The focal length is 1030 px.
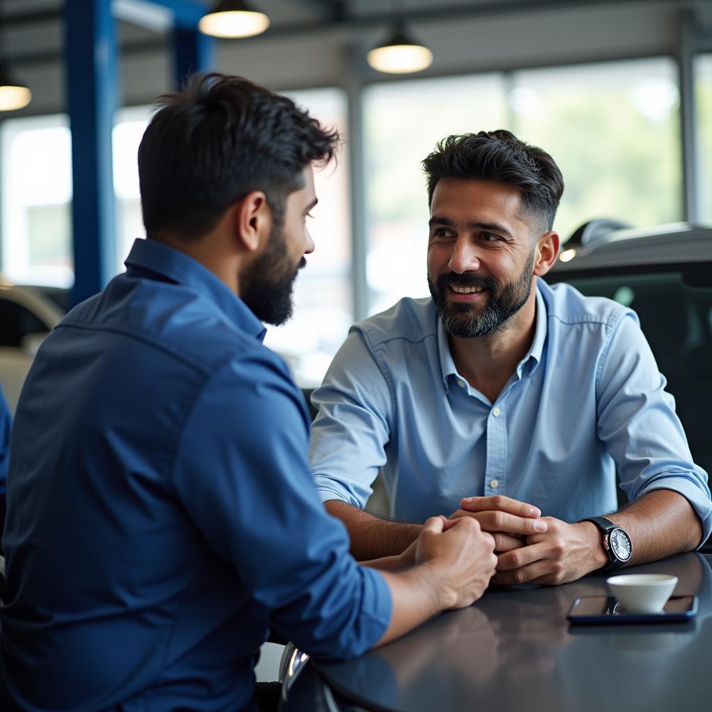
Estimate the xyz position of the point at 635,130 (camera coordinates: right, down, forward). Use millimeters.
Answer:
(2695, -2178, 9977)

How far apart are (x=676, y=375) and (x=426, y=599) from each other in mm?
1450

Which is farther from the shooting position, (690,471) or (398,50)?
(398,50)

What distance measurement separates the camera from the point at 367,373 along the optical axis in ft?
7.55

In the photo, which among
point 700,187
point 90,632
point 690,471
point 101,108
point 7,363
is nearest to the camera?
point 90,632

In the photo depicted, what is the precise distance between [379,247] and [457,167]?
8.69m

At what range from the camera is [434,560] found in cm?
159

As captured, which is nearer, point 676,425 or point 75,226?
point 676,425

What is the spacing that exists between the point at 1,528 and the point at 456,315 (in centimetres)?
118

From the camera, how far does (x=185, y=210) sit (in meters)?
1.47

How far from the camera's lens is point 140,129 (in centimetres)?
1123

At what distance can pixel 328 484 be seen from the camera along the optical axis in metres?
2.12

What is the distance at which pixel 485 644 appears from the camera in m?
1.45

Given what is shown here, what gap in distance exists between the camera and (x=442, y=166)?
7.50 ft

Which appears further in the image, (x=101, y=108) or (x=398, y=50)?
(x=398, y=50)

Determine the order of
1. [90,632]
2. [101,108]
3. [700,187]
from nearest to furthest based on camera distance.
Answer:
[90,632] → [101,108] → [700,187]

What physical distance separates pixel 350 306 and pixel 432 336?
861 centimetres

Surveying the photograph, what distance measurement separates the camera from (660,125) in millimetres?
9898

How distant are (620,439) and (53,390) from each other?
120 centimetres

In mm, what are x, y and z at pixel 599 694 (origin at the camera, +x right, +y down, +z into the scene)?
(294, 411, 1252)

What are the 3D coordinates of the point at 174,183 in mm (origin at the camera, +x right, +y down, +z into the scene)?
(-256, -243, 1456)

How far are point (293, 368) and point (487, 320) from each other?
5.25m

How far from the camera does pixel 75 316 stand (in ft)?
4.99
